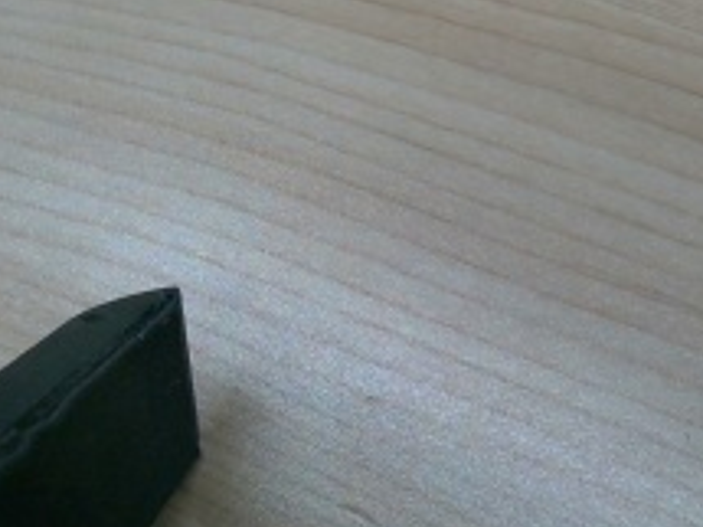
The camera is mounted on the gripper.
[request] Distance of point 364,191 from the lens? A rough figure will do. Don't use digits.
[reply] one hundred sixteen millimetres
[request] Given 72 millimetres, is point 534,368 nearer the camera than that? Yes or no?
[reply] no
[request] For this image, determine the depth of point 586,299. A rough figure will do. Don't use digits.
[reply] one hundred one millimetres
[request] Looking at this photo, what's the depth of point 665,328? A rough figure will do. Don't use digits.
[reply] ninety-seven millimetres
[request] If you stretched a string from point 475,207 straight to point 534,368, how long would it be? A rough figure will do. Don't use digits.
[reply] twenty-eight millimetres
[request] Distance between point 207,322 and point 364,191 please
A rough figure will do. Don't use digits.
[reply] thirty-one millimetres
